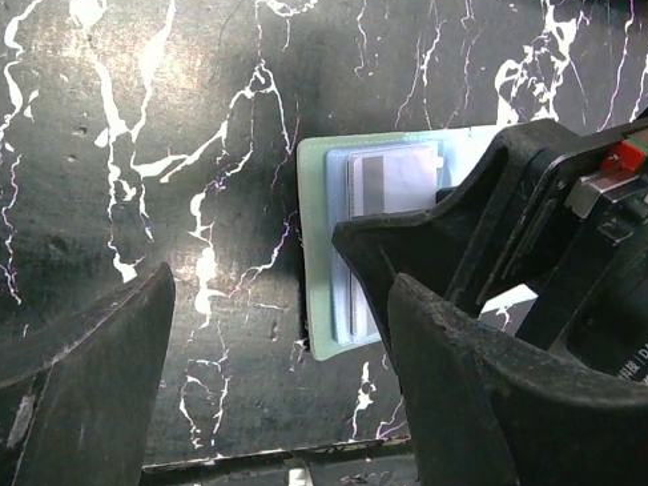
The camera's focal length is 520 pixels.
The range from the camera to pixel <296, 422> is 0.26 m.
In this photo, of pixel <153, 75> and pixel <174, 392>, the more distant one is pixel <174, 392>.
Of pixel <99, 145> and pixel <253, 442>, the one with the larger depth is pixel <253, 442>.
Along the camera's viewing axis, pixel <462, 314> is 0.11 m out.
